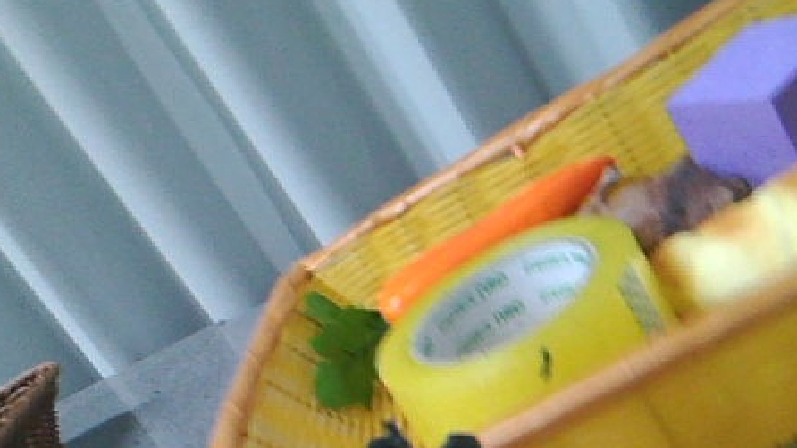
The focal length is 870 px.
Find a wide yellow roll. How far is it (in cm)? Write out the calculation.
Position in the image: (442, 363)
Edge pixels: (390, 391), (644, 256)
Size in pixels = √((644 − 390)² + (391 − 256)²) = 288 px
Actual size ≈ 10.4 cm
Depth = focal length × actual size ÷ size in pixels = 870 × 10.4 ÷ 288 = 31.4 cm
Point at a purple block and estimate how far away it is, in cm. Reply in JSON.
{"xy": [787, 86], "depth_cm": 34.3}
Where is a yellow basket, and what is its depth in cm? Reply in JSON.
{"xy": [758, 375], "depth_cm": 22.9}
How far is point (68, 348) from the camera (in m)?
0.86
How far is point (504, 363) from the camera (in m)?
0.29
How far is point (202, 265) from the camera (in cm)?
78.0
